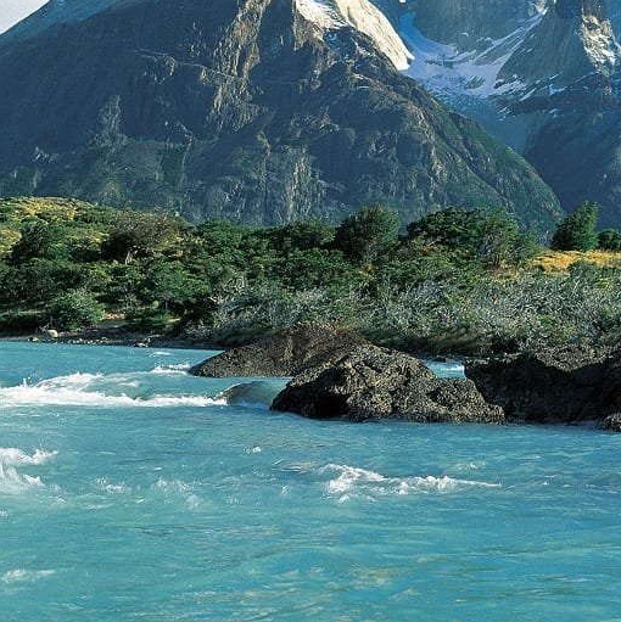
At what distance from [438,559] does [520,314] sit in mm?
29343

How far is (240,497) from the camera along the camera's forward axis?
41.9 ft

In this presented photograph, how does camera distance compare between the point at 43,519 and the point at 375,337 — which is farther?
the point at 375,337

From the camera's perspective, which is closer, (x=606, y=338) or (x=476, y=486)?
(x=476, y=486)

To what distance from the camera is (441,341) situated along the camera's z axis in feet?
129

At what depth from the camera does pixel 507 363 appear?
2390 centimetres

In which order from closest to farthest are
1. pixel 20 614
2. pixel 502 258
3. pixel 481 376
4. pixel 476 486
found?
pixel 20 614, pixel 476 486, pixel 481 376, pixel 502 258

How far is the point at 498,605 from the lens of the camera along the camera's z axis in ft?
27.2

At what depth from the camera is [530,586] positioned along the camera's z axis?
886 cm

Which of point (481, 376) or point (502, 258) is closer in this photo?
point (481, 376)

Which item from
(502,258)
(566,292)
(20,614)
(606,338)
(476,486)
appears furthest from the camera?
(502,258)

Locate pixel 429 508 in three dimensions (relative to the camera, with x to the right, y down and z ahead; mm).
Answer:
(1367, 2261, 12190)

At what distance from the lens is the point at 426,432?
19539 mm

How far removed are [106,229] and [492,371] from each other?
189 feet

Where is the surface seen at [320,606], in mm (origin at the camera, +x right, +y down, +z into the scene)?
(82, 2288, 8262)

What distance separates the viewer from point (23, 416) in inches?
851

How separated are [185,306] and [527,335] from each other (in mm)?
20734

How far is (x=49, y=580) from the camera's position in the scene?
8873 mm

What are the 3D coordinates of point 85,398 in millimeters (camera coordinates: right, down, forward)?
(-5526, 2147, 26001)

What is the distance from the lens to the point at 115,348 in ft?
142

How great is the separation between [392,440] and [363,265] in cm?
4047

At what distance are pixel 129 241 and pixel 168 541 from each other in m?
56.3

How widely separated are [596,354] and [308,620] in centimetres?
1790
